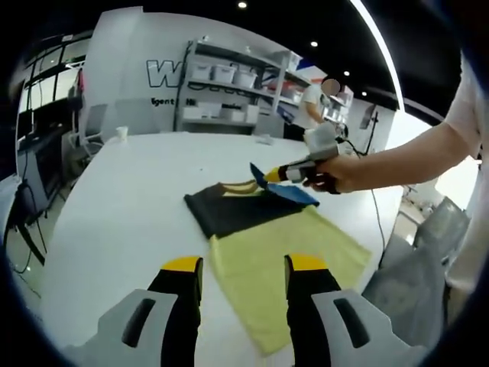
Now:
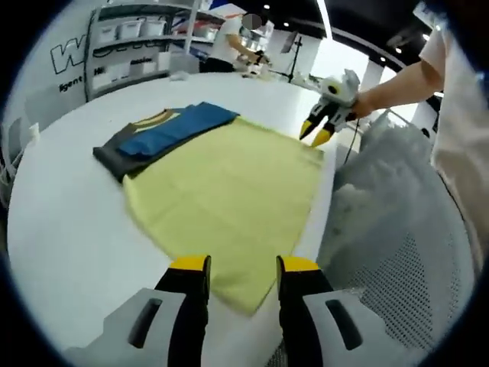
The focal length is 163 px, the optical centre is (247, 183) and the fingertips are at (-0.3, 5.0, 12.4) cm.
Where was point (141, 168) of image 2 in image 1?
[227, 233]
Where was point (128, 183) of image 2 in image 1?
[215, 242]
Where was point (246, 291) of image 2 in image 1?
[270, 339]
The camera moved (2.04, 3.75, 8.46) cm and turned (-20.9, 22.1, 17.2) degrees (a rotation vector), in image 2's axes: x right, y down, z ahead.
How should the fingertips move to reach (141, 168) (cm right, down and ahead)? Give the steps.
Same point in image 1: (227, 233)
Lens distortion: too large to triangulate
Depth by eye ≈ 21.8 cm
Right of the camera ≈ -16.8 cm
Down from the camera ≈ -2.3 cm
Offset = (right, down, depth) − fingertips = (-16.8, -2.3, 21.8) − (-0.3, 5.0, 12.4) = (-16.5, -7.3, 9.4) cm
Would the fingertips close on that exact spot? no
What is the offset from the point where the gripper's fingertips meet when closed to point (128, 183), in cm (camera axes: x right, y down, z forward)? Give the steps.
Same point in image 1: (215, 242)
Lens distortion: too large to triangulate
Depth by eye ≈ 18.5 cm
Right of the camera ≈ -16.8 cm
Down from the camera ≈ 0.0 cm
Offset = (right, down, depth) − fingertips = (-16.8, 0.0, 18.5) − (-0.3, 5.0, 12.4) = (-16.5, -5.0, 6.1) cm
Would the fingertips close on that exact spot? no
